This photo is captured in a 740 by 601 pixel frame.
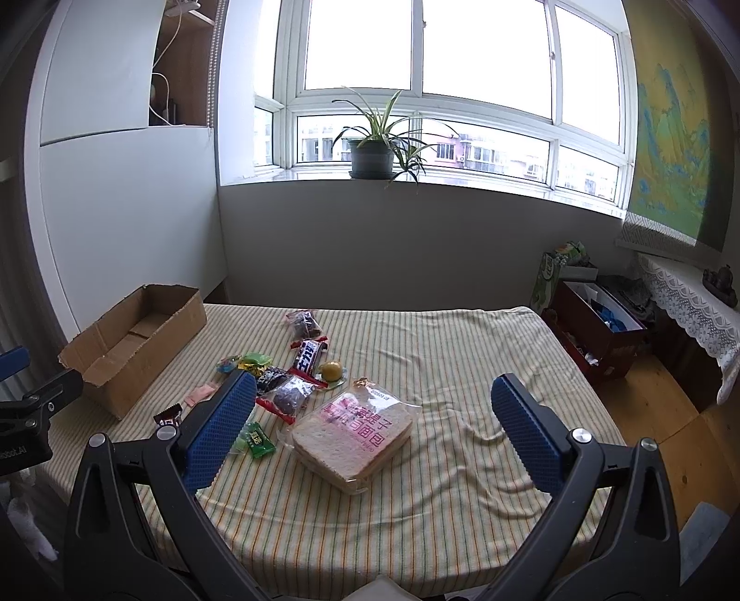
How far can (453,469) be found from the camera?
0.234m

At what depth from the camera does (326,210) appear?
830 mm

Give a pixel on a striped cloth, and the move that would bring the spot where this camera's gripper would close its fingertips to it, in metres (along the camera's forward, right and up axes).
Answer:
(440, 486), offset (0.089, 0.064, -0.147)

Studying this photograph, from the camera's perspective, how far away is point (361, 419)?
9.90 inches

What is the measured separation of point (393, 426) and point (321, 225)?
2.336 feet

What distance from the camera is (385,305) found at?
96.9 centimetres

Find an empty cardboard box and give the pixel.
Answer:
(133,347)

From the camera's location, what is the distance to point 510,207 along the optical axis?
0.805m

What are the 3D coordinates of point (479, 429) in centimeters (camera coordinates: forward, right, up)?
(27.7, 12.2, -15.5)

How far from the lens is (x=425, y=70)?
1202mm

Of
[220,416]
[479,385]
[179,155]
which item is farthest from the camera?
[179,155]

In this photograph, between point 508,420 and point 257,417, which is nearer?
point 508,420

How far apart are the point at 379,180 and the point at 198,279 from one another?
24.25 inches

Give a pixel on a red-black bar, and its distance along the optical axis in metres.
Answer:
(308, 353), 0.369 metres

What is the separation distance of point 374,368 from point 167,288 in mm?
407

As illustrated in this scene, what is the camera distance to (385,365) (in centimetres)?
38.1

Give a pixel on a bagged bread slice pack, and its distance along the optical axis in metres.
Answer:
(354, 432), 0.238 metres

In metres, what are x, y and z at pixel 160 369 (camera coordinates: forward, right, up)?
(0.322, -0.308, -0.114)

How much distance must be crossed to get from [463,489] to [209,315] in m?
0.484

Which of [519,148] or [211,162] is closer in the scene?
[211,162]

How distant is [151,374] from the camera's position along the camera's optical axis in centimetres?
30.2

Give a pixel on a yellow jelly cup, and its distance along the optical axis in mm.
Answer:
[332, 371], 351 mm

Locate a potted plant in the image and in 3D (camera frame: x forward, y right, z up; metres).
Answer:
[372, 157], at (0.767, 0.002, 0.390)
